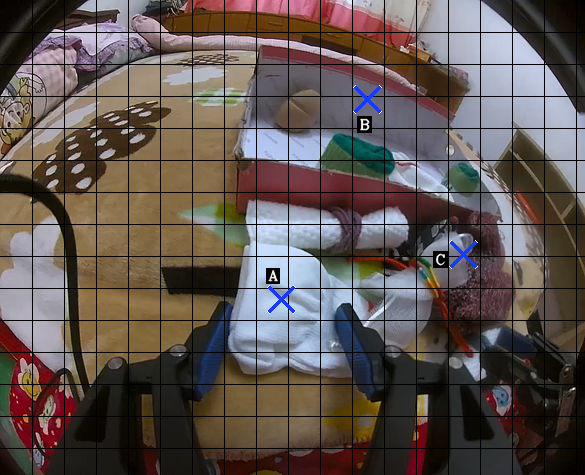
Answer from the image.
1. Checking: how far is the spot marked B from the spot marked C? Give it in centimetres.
22.1 cm
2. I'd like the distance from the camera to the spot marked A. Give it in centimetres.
10.0 cm
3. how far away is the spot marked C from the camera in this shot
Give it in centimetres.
9.7 cm
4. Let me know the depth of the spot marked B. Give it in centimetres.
21.4 cm
